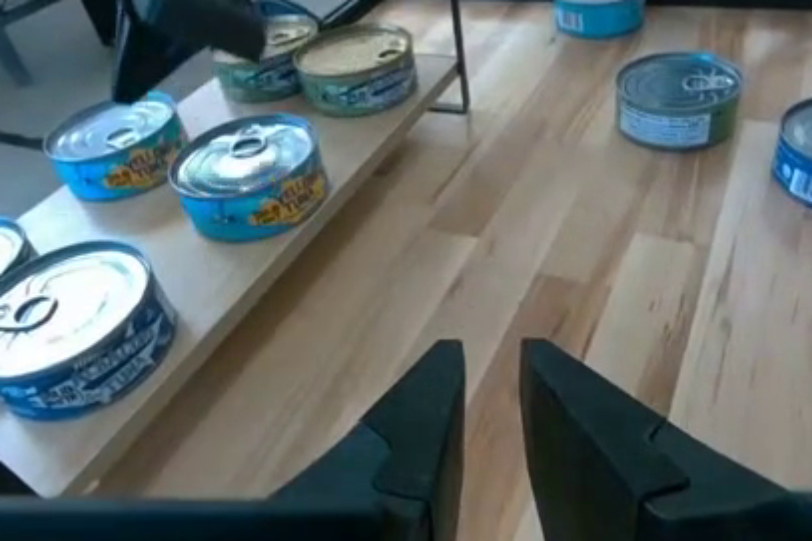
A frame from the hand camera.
Input: Is the silver-lidded tin at (681, 84) too big across to fit between gripper fingers set to 0.1 m?
Output: No
Input: which way does the blue-labelled tin at (64, 336) need to move to get to the blue-sided tin at (246, 176)? left or right?
Output: Right
Input: If a person carried the silver-lidded tin at (681, 84) to the blue-labelled tin at (64, 336), would they be moving it farther from the camera or closer to the camera?
Output: Closer
Input: Taking the blue-labelled tin at (64, 336) as reference, does the silver-lidded tin at (681, 84) lie to the right or left of it in the picture?
Output: Right
